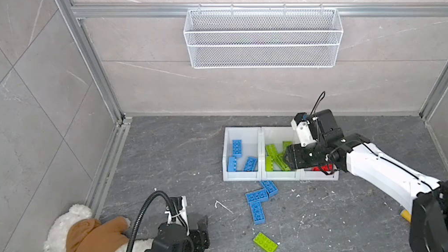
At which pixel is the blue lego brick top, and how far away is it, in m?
(271, 188), 1.005 m
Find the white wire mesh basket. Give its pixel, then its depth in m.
(312, 42), 0.900 m
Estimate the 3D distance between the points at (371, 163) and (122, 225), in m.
0.69
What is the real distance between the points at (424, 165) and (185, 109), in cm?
89.2
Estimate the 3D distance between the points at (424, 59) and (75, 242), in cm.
119.5
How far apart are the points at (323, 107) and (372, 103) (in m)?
0.19
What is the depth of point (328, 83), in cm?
116.4
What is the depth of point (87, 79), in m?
1.06
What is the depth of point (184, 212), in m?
0.74
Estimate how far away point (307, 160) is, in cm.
82.8
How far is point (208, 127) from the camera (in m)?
1.20
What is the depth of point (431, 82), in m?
1.17
